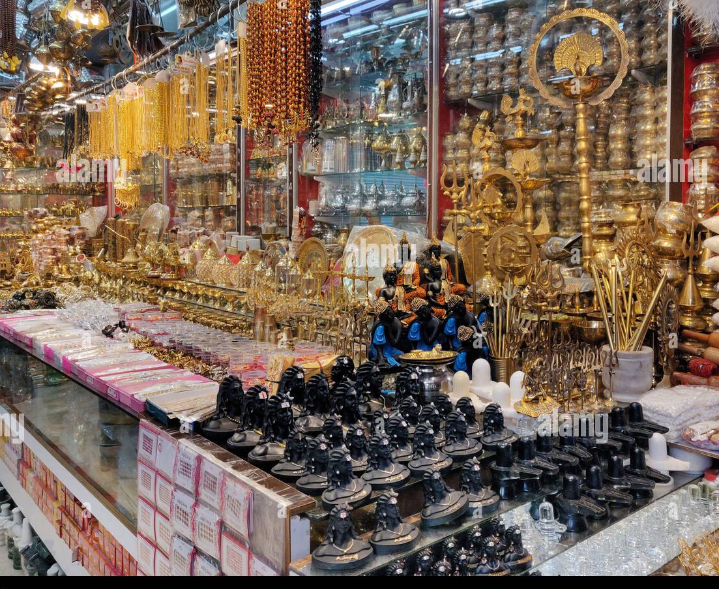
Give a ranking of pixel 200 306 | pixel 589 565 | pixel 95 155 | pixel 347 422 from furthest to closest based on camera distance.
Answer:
pixel 95 155, pixel 200 306, pixel 347 422, pixel 589 565

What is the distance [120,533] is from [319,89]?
2.51 m

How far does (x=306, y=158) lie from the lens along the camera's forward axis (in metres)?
4.44

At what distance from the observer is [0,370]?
3266 millimetres

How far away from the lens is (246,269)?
321 centimetres

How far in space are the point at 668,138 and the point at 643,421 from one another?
1.39 metres

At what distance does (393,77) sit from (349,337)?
212 cm

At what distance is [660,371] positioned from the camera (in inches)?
89.3

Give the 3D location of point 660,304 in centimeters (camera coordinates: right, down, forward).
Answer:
(99, 3, 217)

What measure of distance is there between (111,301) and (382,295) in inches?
83.8

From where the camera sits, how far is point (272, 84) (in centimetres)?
354

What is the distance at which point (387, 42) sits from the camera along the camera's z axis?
3.91m

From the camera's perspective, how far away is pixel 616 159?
9.53 feet

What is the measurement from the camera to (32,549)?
269 cm

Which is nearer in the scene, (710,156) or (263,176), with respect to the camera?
(710,156)

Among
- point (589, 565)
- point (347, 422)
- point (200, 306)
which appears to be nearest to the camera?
point (589, 565)

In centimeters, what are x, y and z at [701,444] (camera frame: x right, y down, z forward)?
(86, 38, 165)

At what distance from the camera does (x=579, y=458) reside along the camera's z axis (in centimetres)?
153

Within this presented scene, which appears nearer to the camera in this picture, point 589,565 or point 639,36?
point 589,565

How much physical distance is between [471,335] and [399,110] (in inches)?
78.2

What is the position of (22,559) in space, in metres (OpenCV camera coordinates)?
(-1.38, 1.09, 2.78)

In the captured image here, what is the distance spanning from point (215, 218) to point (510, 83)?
314 cm

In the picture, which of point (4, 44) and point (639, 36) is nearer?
point (639, 36)
